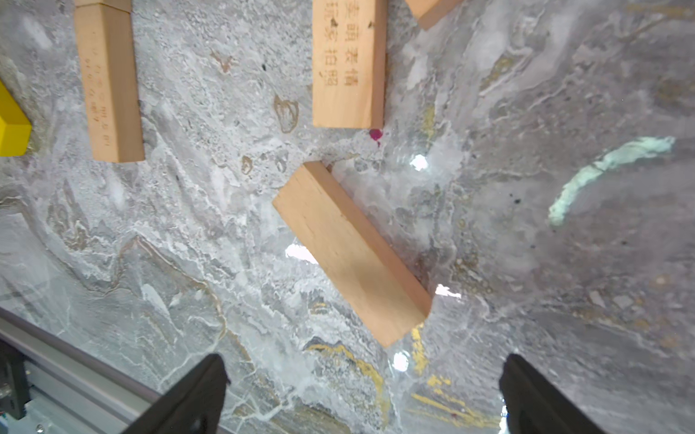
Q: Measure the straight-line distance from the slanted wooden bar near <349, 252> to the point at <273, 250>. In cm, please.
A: 5.2 centimeters
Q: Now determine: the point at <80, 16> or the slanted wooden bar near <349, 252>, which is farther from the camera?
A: the point at <80, 16>
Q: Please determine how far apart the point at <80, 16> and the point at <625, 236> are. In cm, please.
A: 26.2 centimeters
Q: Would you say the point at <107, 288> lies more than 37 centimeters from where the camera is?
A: no
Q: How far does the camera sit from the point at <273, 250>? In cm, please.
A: 15.9 centimeters
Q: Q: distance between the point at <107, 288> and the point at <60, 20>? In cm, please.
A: 16.7 centimeters
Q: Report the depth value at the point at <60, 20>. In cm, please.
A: 19.0 centimeters
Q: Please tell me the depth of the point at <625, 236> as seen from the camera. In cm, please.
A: 9.6 centimeters
